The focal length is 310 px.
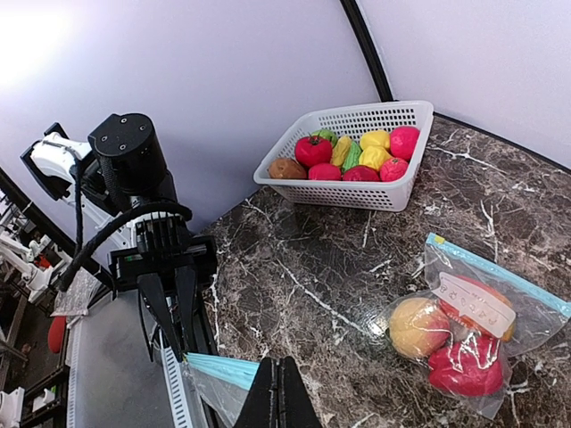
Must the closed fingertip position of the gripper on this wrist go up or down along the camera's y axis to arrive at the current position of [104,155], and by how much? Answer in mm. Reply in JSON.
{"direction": "up", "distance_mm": 102}

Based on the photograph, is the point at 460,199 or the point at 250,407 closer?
the point at 250,407

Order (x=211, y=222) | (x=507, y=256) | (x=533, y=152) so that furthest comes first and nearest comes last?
1. (x=211, y=222)
2. (x=533, y=152)
3. (x=507, y=256)

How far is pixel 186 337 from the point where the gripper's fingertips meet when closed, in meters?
0.167

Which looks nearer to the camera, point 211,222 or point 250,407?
point 250,407

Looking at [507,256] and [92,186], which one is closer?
[92,186]

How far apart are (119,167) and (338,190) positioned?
389 millimetres

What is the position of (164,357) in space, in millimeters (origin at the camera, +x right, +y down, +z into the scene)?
(-228, 289, 546)

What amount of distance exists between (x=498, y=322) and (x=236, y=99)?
705mm

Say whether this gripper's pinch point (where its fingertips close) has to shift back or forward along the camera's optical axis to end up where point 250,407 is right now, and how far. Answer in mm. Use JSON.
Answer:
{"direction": "back", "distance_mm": 29}

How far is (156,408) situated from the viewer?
0.461 meters

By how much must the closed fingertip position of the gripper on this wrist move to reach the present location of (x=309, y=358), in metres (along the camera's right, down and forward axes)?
(0.047, 0.162, 0.327)

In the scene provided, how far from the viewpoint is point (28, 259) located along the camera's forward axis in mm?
1013

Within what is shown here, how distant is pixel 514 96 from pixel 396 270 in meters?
0.423

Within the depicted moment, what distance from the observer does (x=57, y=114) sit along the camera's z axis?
562mm

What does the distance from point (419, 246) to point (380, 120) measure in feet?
1.035

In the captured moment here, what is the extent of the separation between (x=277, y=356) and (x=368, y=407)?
0.170 meters

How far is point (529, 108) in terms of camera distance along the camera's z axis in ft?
1.390

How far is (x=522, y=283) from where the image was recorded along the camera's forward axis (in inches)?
10.81

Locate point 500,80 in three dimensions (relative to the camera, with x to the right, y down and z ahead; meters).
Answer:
(0.443, -0.265, 0.453)

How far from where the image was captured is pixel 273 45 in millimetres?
690

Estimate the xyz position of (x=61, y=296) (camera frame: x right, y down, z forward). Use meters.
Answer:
(-0.787, 0.298, 0.895)

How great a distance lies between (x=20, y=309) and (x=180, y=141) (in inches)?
154.34

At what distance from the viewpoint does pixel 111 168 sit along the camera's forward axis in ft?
0.780

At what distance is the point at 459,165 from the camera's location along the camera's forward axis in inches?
20.77

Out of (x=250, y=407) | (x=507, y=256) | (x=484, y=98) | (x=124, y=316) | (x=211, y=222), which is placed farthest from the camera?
(x=211, y=222)

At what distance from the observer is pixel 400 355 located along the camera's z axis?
359mm
